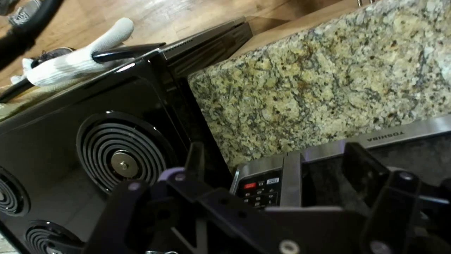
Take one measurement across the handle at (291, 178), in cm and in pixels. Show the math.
Real size ≈ 2.6 cm
Edge pixels: (282, 178), (301, 178)
Apparent size = 301 - 282 = 19 px
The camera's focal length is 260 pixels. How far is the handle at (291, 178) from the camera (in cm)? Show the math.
Distance = focal length * real size / apparent size = 260 * 2.6 / 19 = 35.6 cm
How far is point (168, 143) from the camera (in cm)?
48.1
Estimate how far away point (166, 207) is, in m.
0.112
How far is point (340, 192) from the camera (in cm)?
34.3
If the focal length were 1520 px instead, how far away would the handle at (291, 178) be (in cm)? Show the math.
Distance = focal length * real size / apparent size = 1520 * 2.6 / 19 = 208.0 cm
